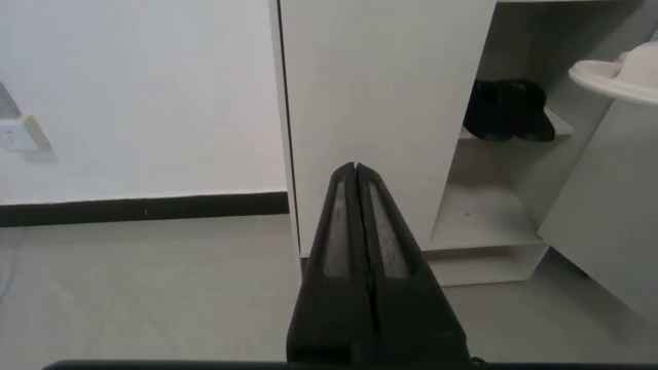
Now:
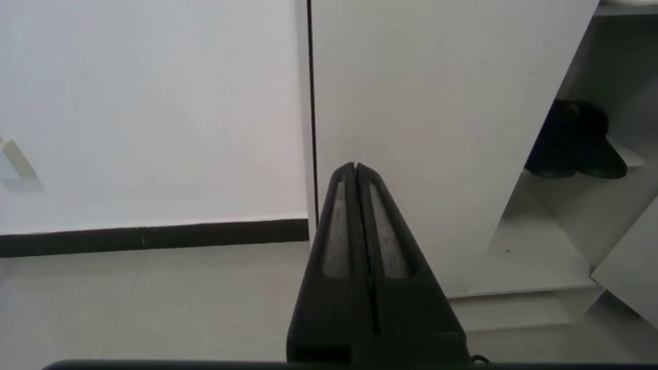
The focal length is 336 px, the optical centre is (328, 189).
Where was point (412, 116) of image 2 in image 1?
[363, 79]
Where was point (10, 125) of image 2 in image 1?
[30, 102]
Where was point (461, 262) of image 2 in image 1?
[418, 215]
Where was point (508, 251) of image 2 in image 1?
[467, 214]
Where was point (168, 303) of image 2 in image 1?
[167, 264]
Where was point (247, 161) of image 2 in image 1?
[238, 136]
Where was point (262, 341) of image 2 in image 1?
[250, 295]
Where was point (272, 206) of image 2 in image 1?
[261, 178]
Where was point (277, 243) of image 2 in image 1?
[265, 213]
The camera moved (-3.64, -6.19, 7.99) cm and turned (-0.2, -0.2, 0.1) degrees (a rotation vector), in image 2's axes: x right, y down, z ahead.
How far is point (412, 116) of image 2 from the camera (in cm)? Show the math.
Match in image 1: (363, 79)
Lens distortion: small
Corrected for the turn = (363, 79) rotated by (0.2, 0.2, -0.1) degrees = (364, 78)
Parallax in x = 364 - 412 = -48 px
Pixels from centre = 364 - 328 = 36 px
Depth = (focal length * move right - pixels from centre * move ahead) / parallax = (336 * (-3.64) - 36 * 7.99) / (-48) = (-1223.04 - 287.64) / (-48) = -1510.68 / (-48) = 31.5 cm
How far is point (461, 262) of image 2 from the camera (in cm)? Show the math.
Match in image 1: (418, 215)
Lens distortion: small
Corrected for the turn = (418, 215) rotated by (0.2, 0.2, -0.1) degrees = (419, 214)
Parallax in y = 214 - 262 = -48 px
Pixels from centre = 214 - 189 = 25 px
Depth = (focal length * move down - pixels from centre * move ahead) / parallax = (336 * (-6.19) - 25 * 7.99) / (-48) = (-2079.84 - 199.75) / (-48) = -2279.59 / (-48) = 47.5 cm
